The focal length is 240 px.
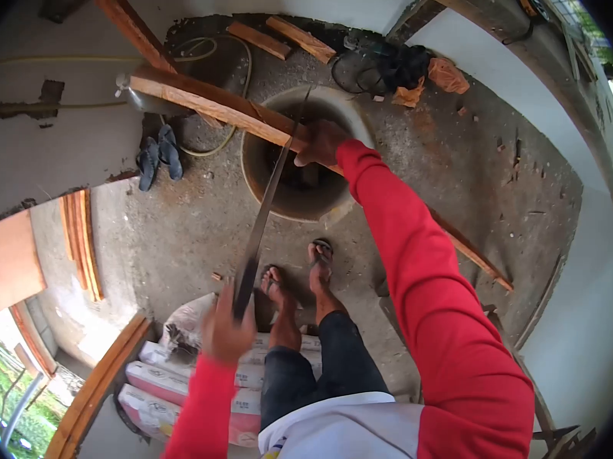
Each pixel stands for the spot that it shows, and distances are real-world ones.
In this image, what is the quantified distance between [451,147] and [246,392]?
1.288 meters

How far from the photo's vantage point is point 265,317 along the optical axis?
106.9 centimetres

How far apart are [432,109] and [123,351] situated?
5.920ft

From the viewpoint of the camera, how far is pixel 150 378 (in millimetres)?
714

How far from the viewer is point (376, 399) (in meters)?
0.383

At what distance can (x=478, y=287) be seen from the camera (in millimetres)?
1109

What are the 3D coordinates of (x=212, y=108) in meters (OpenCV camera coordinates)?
(-0.152, -0.201, 0.329)

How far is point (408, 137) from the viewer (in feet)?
2.845

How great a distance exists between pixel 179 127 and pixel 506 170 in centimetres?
161.7

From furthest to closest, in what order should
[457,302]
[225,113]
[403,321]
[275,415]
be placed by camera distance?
[275,415] > [225,113] > [403,321] > [457,302]

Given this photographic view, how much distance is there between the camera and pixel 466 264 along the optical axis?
1.092m

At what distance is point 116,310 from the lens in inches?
43.86

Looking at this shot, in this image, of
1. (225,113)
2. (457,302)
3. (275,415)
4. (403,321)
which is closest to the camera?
(457,302)

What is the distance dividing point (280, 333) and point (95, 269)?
3.984 ft

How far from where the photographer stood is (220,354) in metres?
0.288

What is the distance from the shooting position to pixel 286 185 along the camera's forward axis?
735 millimetres

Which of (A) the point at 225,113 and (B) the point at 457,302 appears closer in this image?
(B) the point at 457,302

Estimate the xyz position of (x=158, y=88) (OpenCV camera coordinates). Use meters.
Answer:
(-0.245, -0.239, 0.285)

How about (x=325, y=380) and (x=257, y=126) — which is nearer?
(x=257, y=126)

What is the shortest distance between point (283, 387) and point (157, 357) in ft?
2.623

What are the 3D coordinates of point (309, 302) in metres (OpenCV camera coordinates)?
(0.018, 0.339, 1.059)

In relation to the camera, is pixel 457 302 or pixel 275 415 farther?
pixel 275 415

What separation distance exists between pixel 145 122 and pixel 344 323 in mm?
1082
